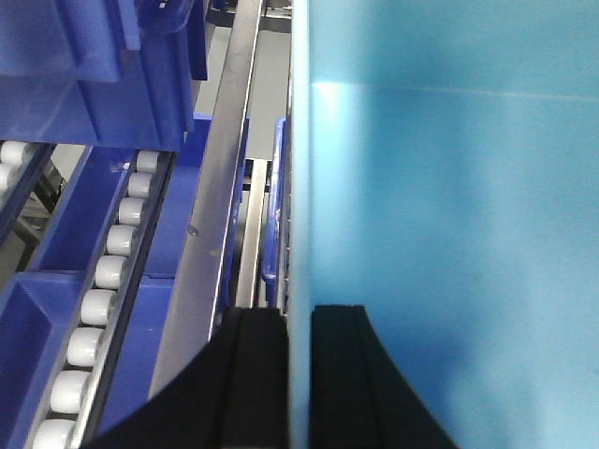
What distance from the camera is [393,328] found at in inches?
8.06

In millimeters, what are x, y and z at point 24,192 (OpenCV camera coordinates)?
(-290, -14, 518)

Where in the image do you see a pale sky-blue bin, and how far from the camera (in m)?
[449, 235], 0.210 m

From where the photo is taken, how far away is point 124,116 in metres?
0.49

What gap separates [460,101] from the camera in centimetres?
23.1

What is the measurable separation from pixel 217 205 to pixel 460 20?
0.29m

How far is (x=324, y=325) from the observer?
0.10 metres

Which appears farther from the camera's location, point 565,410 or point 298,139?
point 565,410

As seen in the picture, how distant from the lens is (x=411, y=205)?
213 millimetres

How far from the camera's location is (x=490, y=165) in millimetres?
213

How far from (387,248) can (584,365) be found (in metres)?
0.10

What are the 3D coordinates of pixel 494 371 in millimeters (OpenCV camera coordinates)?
(87, 70, 197)

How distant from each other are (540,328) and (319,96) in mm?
150

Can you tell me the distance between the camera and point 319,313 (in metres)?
0.11

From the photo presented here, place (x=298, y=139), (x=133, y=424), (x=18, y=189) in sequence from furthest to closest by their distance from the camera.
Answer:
(x=18, y=189) → (x=298, y=139) → (x=133, y=424)

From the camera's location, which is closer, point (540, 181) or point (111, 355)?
point (540, 181)

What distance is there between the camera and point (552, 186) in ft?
0.69

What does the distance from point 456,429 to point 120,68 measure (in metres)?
0.30
